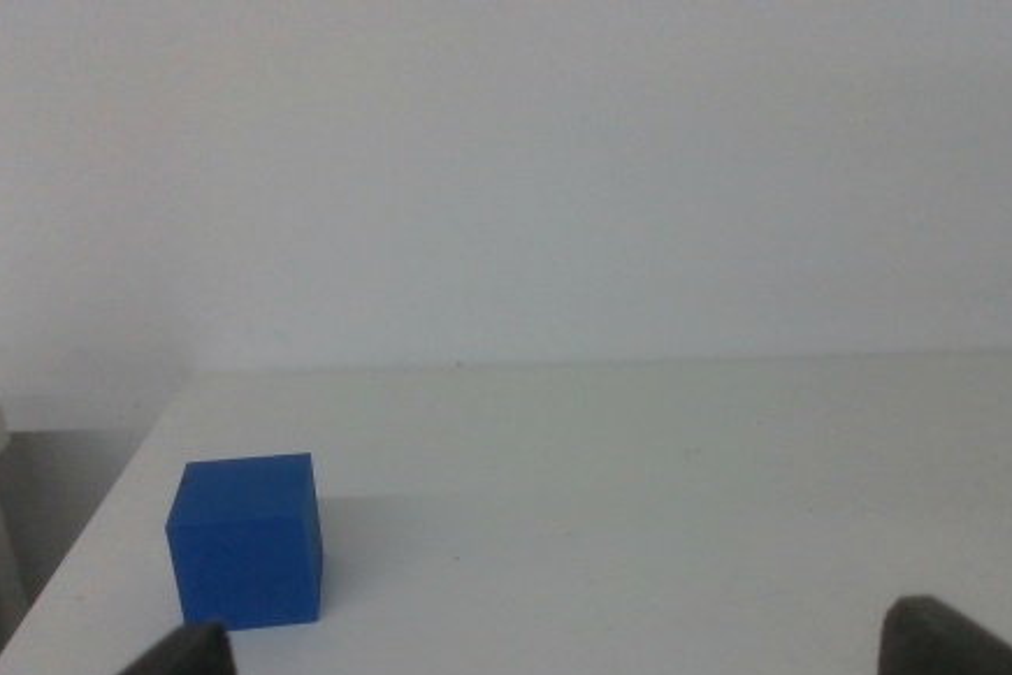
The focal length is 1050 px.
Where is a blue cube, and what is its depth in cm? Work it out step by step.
Position in the image: (242, 520)
Opposite edges: (238, 461), (251, 627)
Apparent size = √((251 - 238)² + (627 - 461)²) = 167 px
Real size ≈ 6.7 cm
Distance = focal length × real size / apparent size = 1050 × 6.7 / 167 = 42.1 cm
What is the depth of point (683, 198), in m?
0.61
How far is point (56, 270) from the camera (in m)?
0.63
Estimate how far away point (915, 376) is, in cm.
62.3
